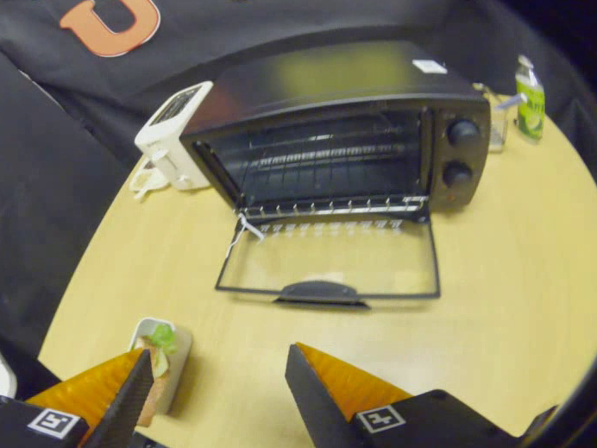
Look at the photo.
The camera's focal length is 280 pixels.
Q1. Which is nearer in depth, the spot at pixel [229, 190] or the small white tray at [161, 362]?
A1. small white tray at [161, 362]

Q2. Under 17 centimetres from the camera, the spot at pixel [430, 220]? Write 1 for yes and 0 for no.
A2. 0

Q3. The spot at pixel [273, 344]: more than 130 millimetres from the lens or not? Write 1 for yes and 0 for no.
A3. 1

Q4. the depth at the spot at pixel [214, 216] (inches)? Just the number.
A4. 19.0

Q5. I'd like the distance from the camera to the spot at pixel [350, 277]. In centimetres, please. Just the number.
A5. 34.1

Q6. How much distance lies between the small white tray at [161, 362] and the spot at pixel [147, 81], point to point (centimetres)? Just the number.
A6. 78.5

